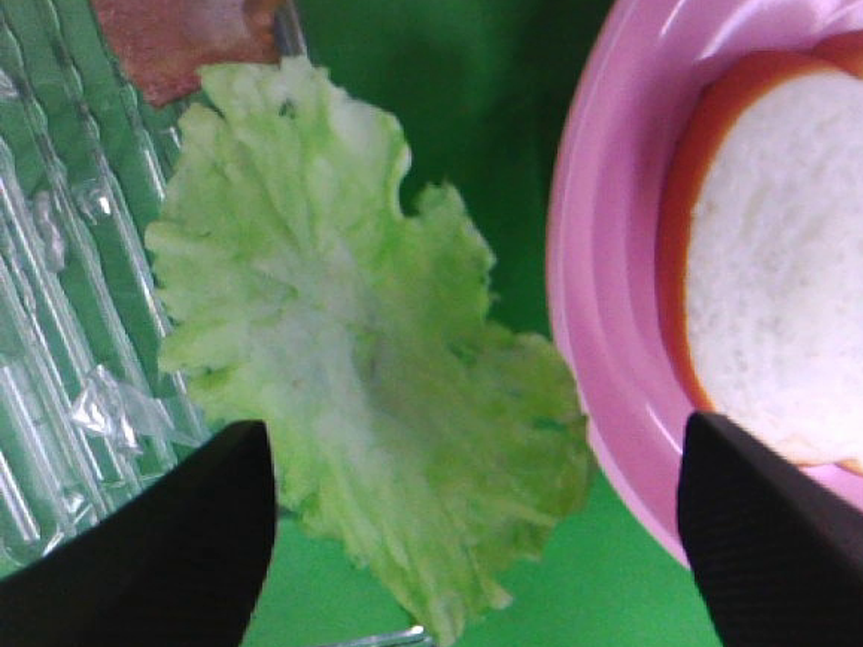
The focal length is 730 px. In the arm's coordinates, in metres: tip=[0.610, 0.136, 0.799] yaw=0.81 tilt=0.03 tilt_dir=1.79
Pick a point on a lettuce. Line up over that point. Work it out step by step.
Lettuce: pixel (330, 307)
Spot straight below the gripper: (473, 469)
Error right in the image ~ -0.025 m
Error up in the image ~ 0.020 m
Image right, in the arm's axes = (cos(yaw), sin(yaw)) = (cos(0.81), sin(0.81)) = (0.689, 0.724)
Image up, in the arm's axes = (-sin(yaw), cos(yaw)) = (-0.724, 0.689)
Move = error right * image right + error up * image up = -0.025 * (0.689, 0.724) + 0.020 * (-0.724, 0.689) = (-0.032, -0.004) m
Target = tip + move = (0.610, 0.136) + (-0.032, -0.004) = (0.578, 0.132) m
Distance to move = sqrt((-0.032)**2 + (-0.004)**2) = 0.032 m
Lined up to begin with (within 0.02 m)? 0.032 >= 0.02, so no
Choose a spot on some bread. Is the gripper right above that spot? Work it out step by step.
Bread: pixel (807, 248)
Spot straight below the gripper: (473, 469)
Error right in the image ~ 0.071 m
Error up in the image ~ 0.025 m
Image right, in the arm's axes = (cos(yaw), sin(yaw)) = (cos(0.81), sin(0.81)) = (0.689, 0.724)
Image up, in the arm's axes = (-sin(yaw), cos(yaw)) = (-0.724, 0.689)
Move = error right * image right + error up * image up = 0.071 * (0.689, 0.724) + 0.025 * (-0.724, 0.689) = (0.031, 0.069) m
Target = tip + move = (0.610, 0.136) + (0.031, 0.069) = (0.641, 0.205) m
Distance to move = sqrt(0.031**2 + 0.069**2) = 0.076 m
Lined up (within 0.02 m)? 0.076 >= 0.02, so no
